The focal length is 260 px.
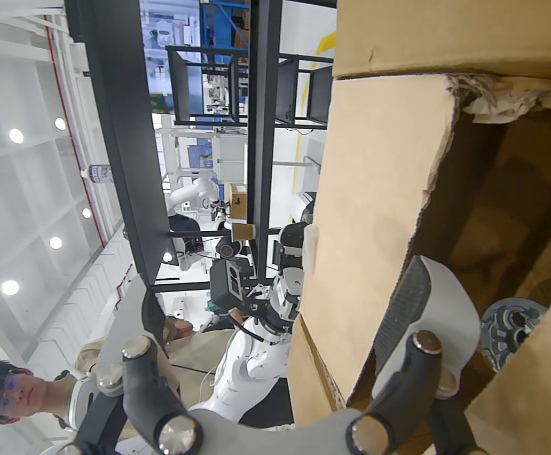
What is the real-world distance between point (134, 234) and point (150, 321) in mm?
623

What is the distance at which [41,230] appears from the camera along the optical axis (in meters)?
4.366

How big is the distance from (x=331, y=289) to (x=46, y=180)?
5958mm

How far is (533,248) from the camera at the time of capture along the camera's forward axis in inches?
6.92

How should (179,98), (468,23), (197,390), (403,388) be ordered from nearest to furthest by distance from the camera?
(403,388) < (468,23) < (197,390) < (179,98)

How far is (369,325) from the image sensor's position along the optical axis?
0.151m

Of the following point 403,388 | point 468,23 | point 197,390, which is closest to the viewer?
point 403,388

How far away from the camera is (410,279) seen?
9.0 centimetres

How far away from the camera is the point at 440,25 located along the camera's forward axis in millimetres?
96

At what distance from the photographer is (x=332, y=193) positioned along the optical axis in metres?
0.195

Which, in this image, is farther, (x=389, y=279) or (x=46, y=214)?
(x=46, y=214)

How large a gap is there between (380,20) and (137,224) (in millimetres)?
653

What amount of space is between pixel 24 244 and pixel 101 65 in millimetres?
5072

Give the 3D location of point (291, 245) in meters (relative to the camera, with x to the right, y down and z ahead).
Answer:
(0.021, 0.032, 0.385)

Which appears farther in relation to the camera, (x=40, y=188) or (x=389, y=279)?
(x=40, y=188)

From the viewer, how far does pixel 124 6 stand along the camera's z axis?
59.0 centimetres

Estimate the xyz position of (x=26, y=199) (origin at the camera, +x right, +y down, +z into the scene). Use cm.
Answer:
(-395.0, -43.0, 408.0)

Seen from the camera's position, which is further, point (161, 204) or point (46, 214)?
point (46, 214)

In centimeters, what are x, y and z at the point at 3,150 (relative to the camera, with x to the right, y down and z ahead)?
(-392.5, -111.9, 367.6)

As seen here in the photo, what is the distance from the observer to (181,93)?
4.436ft

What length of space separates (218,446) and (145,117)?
0.830m

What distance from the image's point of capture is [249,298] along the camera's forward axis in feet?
1.264

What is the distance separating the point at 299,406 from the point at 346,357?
12.5 centimetres
